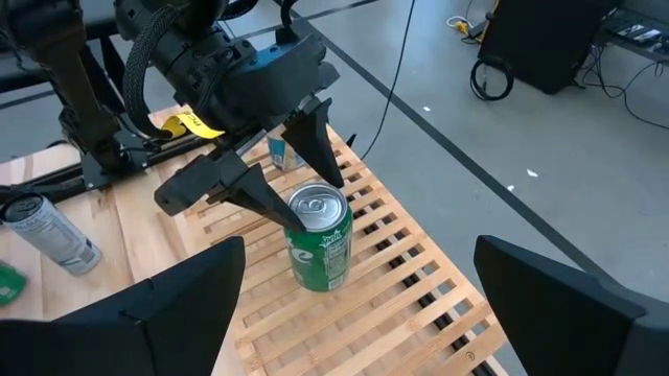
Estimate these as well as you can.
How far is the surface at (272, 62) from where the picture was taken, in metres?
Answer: 0.212 m
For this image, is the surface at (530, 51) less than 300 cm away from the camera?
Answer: yes
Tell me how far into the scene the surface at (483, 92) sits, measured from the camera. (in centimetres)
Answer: 213.8 cm
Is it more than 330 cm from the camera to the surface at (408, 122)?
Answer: no
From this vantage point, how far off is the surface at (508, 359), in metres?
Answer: 1.183 m
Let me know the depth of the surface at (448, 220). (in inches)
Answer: 62.9 in
